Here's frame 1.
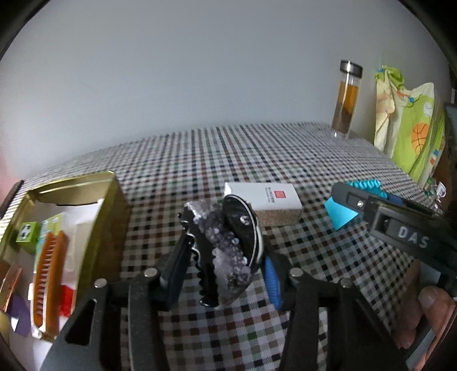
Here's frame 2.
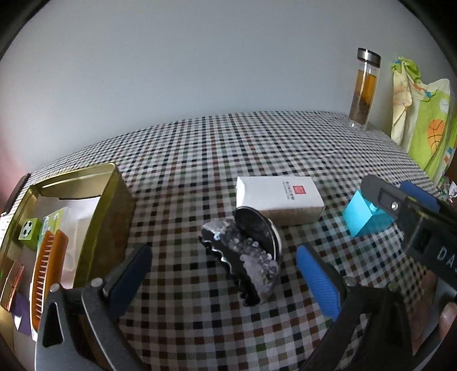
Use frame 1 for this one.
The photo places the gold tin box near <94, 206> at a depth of 180 mm.
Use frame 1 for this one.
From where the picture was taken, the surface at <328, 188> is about 218 mm away.
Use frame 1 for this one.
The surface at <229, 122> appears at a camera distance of 382 mm.
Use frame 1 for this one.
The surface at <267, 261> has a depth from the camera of 89 mm.
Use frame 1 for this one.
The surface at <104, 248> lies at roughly 114 mm from the camera.
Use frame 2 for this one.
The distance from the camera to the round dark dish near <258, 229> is 111 mm.
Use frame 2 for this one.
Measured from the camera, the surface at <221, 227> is 121 mm away.
